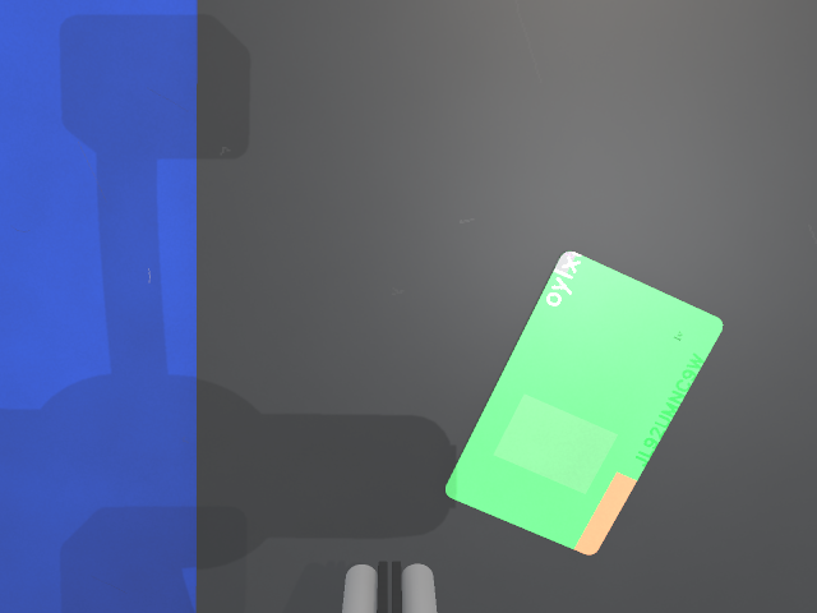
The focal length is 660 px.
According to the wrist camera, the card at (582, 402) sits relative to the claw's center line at 0.022 metres up.
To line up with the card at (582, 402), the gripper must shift right.
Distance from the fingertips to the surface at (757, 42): 0.172 metres.
